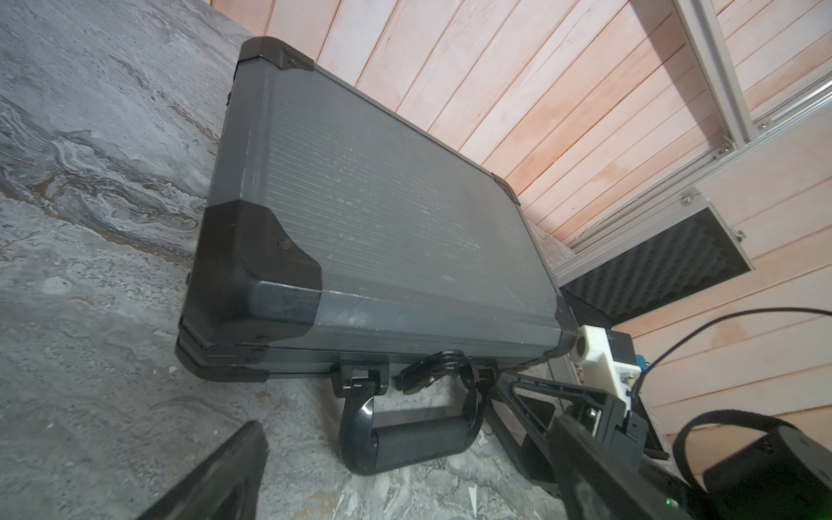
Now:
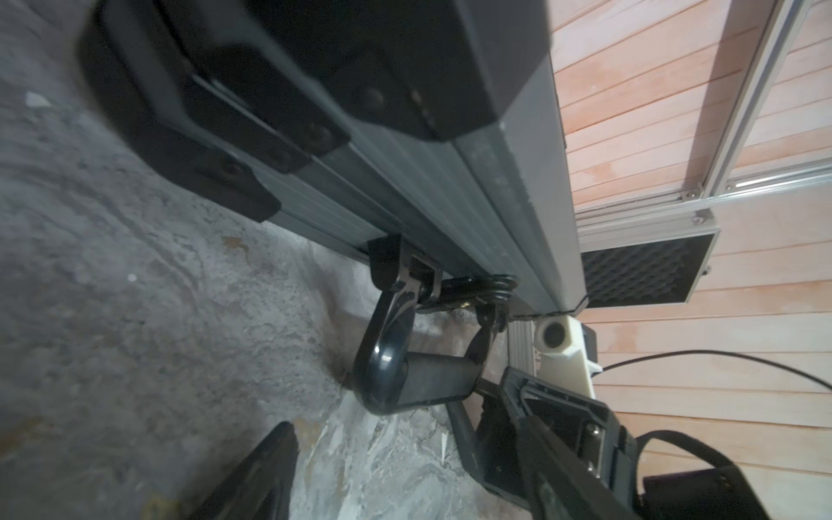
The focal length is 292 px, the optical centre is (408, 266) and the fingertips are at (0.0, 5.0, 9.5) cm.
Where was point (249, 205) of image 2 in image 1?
[255, 377]
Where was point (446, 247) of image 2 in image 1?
[378, 353]
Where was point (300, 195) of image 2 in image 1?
[274, 366]
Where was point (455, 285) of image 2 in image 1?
[416, 368]
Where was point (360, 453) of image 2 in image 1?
[377, 512]
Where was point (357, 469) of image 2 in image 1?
out of view
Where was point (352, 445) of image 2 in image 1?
[368, 507]
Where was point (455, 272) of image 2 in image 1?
[407, 361]
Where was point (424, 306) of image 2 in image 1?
[404, 388]
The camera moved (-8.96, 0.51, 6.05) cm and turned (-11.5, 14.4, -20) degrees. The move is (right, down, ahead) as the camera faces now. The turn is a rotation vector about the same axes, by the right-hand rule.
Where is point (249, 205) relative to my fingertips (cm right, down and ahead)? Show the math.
In image 1: (255, 377)
Lens distortion: small
Corrected for the turn = (255, 377) rotated by (11.5, -14.4, 20) degrees = (130, 249)
Disparity in x = 130 - 249 = -119 px
Pixels from centre = 130 - 408 = -278 px
Depth = (focal length × move right - pixels from centre × move ahead) / disparity = (292 × (-8.96) - (-278) × 6.05) / (-119) = (-2616.32 - (-1681.9)) / (-119) = -934.42 / (-119) = 7.9 cm
Right of the camera ≈ -4.3 cm
Down from the camera ≈ -1.5 cm
From the fingertips = (right, down, depth) - fingertips = (-4.3, -1.5, 7.9) - (0.0, 5.0, 9.5) = (-4.3, -6.5, -1.6) cm
If I closed now, would that point be between the fingertips? no
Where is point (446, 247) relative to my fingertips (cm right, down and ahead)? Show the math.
In image 1: (378, 353)
Lens distortion: small
Corrected for the turn = (378, 353) rotated by (11.5, -14.4, 20) degrees = (284, 268)
Disparity in x = 284 - 446 = -162 px
Pixels from centre = 284 - 408 = -124 px
Depth = (focal length × move right - pixels from centre × move ahead) / disparity = (292 × (-8.96) - (-124) × 6.05) / (-162) = (-2616.32 - (-750.2)) / (-162) = -1866.12 / (-162) = 11.5 cm
Right of the camera = (x - centre x) × depth / focal length = (446 - 408) × 11.5 / 292 = 1.5 cm
Down from the camera = (y - centre y) × depth / focal length = (247 - 266) × 11.5 / 292 = -0.7 cm
From the fingertips = (right, down, depth) - fingertips = (1.5, -0.7, 11.5) - (0.0, 5.0, 9.5) = (1.5, -5.7, 2.0) cm
If I closed now, would that point be between the fingertips? no
